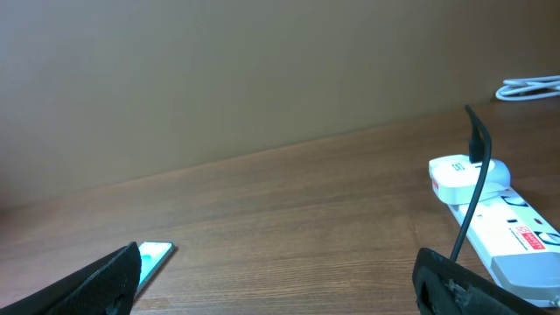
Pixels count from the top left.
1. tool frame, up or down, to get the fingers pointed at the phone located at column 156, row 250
down
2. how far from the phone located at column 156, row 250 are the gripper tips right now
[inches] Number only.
15.2
